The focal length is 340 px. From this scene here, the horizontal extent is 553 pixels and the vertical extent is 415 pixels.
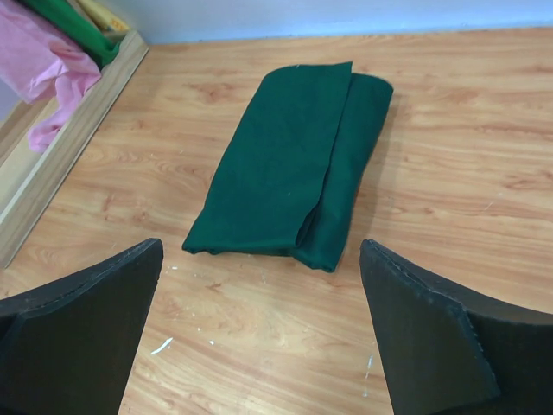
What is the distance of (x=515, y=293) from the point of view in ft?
1.131

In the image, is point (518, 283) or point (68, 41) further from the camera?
point (68, 41)

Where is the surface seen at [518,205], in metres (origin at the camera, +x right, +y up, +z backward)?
(0.283, 0.000, -0.385)

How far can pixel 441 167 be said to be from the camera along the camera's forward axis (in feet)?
1.432

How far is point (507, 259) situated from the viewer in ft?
1.187

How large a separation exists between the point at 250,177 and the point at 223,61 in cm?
36.2

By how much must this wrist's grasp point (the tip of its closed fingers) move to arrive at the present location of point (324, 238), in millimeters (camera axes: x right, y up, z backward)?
(61, -16, -219)

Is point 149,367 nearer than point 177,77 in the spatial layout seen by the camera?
Yes

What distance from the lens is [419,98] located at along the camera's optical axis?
19.68 inches

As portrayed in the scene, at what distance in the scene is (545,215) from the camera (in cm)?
37.1

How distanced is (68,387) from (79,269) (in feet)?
1.747

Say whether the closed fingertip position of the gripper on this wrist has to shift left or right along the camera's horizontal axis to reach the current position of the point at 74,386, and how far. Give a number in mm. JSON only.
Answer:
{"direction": "left", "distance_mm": 45}

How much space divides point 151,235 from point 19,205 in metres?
0.281

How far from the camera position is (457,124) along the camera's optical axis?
0.459m

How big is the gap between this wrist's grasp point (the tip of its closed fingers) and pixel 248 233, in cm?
24.4

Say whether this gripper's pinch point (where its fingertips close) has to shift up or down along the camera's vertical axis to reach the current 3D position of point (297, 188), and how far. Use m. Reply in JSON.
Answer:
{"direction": "up", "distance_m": 0.040}

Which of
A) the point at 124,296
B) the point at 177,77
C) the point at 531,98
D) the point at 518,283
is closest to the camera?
the point at 124,296

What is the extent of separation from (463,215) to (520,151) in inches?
4.50

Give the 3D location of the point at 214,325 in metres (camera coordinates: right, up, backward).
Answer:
(-0.076, -0.153, -0.427)

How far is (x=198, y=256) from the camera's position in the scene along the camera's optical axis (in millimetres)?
485

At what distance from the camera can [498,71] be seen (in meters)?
0.480

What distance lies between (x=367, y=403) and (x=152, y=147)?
536mm

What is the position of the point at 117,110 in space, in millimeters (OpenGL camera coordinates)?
(-343, 207, -728)

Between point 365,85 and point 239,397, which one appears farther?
point 365,85

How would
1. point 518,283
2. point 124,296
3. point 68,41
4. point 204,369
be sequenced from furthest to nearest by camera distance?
point 68,41 > point 204,369 > point 518,283 > point 124,296

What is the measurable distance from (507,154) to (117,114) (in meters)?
0.710

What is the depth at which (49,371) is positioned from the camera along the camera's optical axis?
77 millimetres
